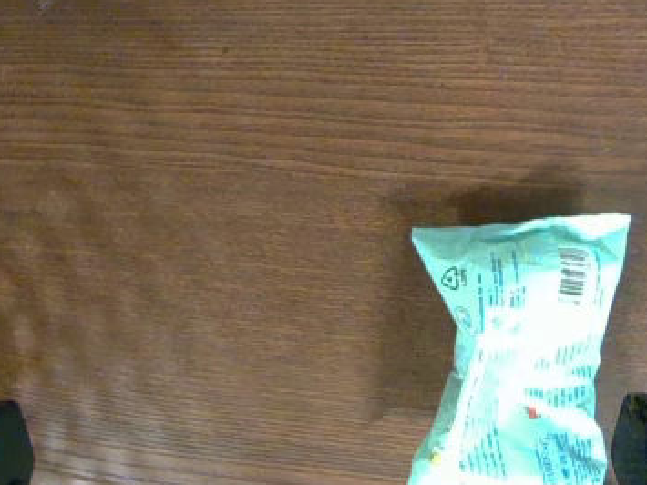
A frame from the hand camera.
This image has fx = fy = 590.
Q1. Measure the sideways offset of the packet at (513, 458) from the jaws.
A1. Probably 2.8 in right.

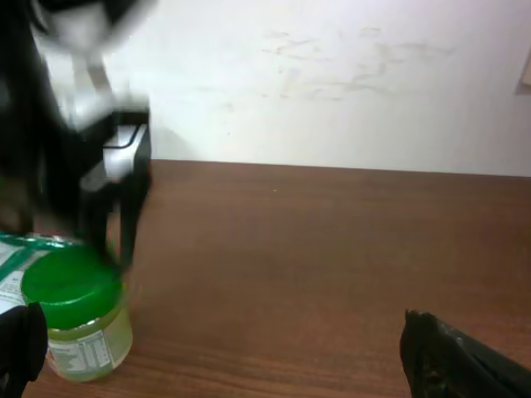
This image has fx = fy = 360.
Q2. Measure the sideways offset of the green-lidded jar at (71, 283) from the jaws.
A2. Probably 3.8 in left.

